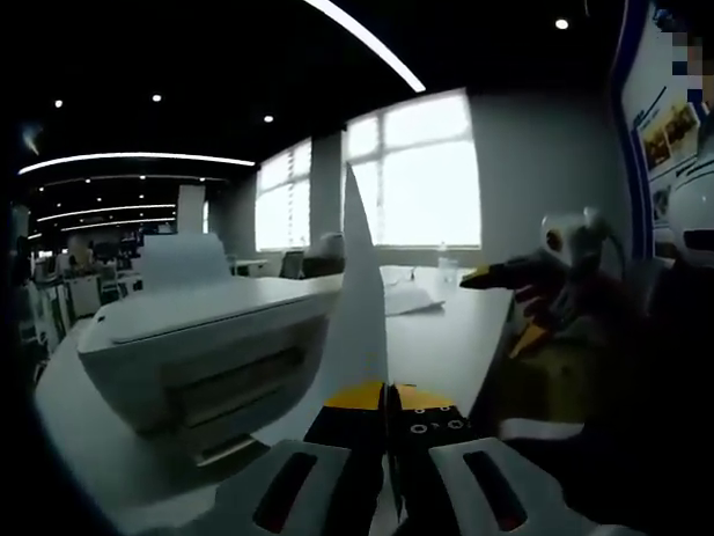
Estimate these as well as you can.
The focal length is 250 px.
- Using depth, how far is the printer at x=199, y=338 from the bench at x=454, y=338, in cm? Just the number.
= 49
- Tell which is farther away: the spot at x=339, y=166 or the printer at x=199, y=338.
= spot at x=339, y=166
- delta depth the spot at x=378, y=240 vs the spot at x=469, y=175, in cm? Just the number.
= 76
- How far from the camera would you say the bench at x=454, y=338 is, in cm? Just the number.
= 50
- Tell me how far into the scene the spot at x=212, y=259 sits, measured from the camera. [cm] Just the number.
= 51
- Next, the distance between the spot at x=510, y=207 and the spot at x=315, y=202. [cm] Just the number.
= 256
